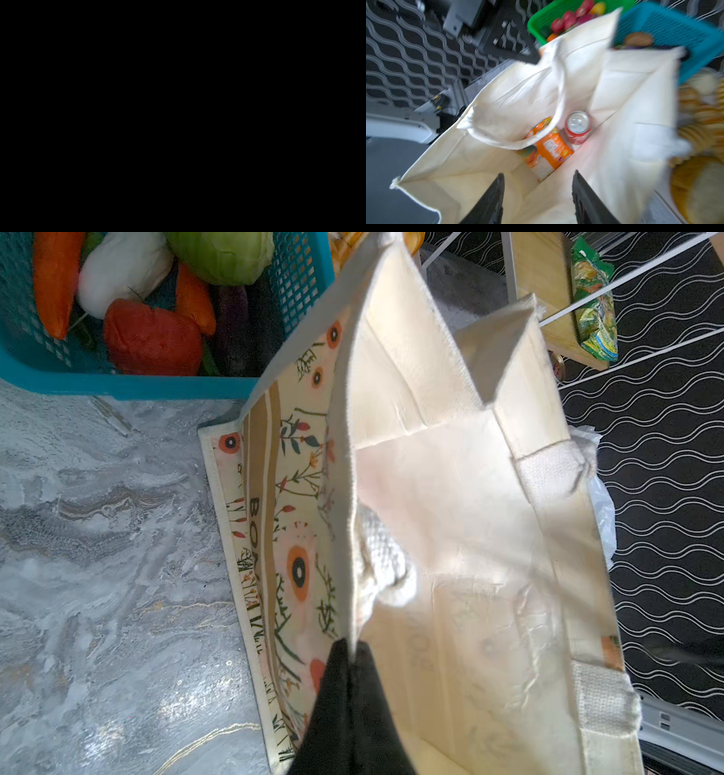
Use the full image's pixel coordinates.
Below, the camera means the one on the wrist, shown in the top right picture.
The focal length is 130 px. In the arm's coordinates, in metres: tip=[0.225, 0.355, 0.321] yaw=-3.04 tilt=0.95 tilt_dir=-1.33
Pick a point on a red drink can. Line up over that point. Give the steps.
Red drink can: at (578, 127)
Where the gripper would land: (555, 177)
Offset right in the picture ≈ 0.064 m
Offset up in the picture ≈ 0.100 m
Picture right, in the arm's axes = (cos(yaw), sin(yaw)) = (cos(-3.04), sin(-3.04)) = (-0.995, -0.101)
Picture up, in the arm's axes = (-sin(yaw), cos(yaw)) = (0.101, -0.995)
Move = offset right × picture right + offset up × picture up = 0.064 × (-0.995, -0.101) + 0.100 × (0.101, -0.995) = (-0.054, -0.106) m
Target = tip + move = (0.225, 0.355) + (-0.054, -0.106) = (0.171, 0.249) m
Distance to move = √((-0.054)² + (-0.106)²) = 0.119 m
Lined up to begin with (within 0.02 m)? 0.119 ≥ 0.02, so no
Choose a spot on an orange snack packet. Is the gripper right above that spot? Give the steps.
Orange snack packet: at (548, 153)
Where the gripper would land: (555, 177)
Offset right in the picture ≈ -0.018 m
Offset up in the picture ≈ 0.054 m
Picture right, in the arm's axes = (cos(yaw), sin(yaw)) = (cos(-3.04), sin(-3.04)) = (-0.995, -0.101)
Picture up, in the arm's axes = (-sin(yaw), cos(yaw)) = (0.101, -0.995)
Move = offset right × picture right + offset up × picture up = -0.018 × (-0.995, -0.101) + 0.054 × (0.101, -0.995) = (0.023, -0.052) m
Target = tip + move = (0.225, 0.355) + (0.023, -0.052) = (0.248, 0.303) m
Distance to move = √(0.023² + (-0.052)²) = 0.057 m
Lined up (within 0.02 m)? 0.057 ≥ 0.02, so no
